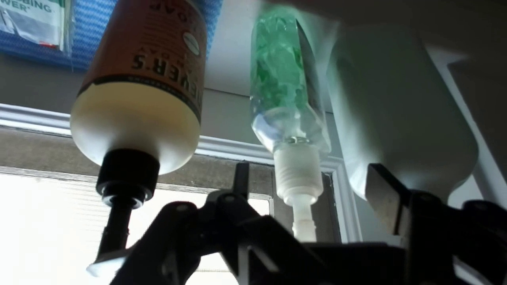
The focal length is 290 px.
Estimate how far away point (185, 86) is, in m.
0.16
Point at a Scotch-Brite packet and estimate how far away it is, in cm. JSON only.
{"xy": [34, 18], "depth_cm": 19.5}
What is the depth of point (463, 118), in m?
0.19
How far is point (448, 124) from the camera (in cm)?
17.7
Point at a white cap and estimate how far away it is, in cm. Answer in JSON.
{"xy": [298, 176], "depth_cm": 16.5}
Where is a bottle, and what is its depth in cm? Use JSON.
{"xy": [289, 128], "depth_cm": 17.6}
